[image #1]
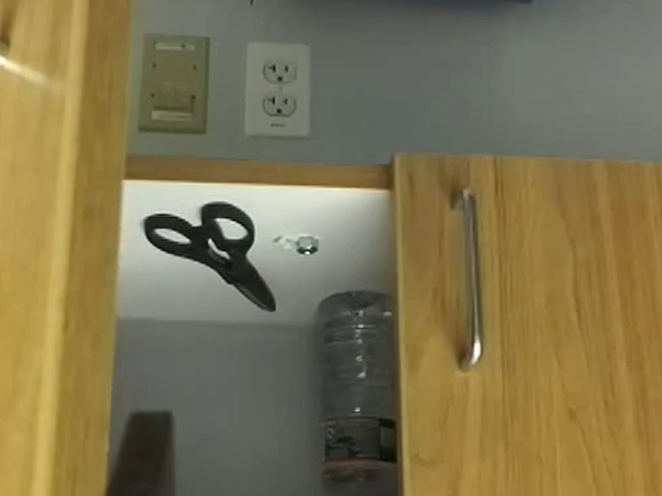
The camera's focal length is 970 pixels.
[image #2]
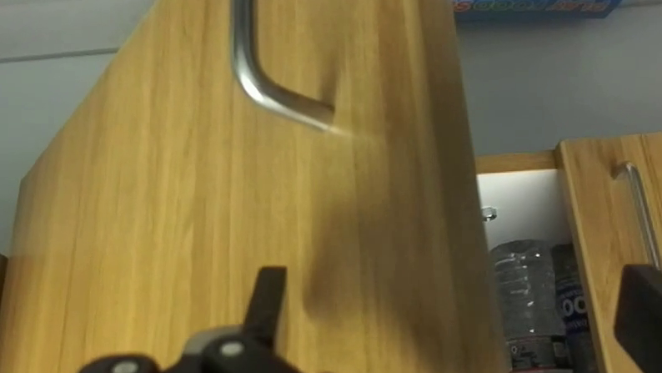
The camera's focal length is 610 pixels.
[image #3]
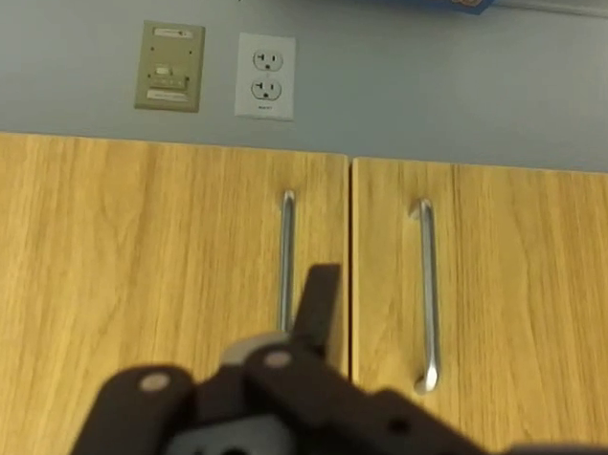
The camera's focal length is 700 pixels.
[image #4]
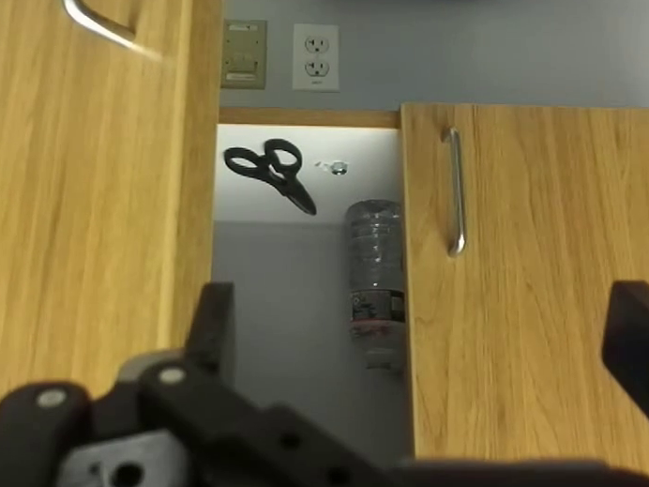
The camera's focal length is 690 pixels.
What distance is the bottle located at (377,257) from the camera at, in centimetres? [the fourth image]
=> 78 cm.
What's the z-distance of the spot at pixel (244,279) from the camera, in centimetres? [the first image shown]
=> 76 cm.
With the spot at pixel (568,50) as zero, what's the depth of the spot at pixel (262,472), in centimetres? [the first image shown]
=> -29 cm.
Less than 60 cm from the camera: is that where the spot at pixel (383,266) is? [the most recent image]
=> No.
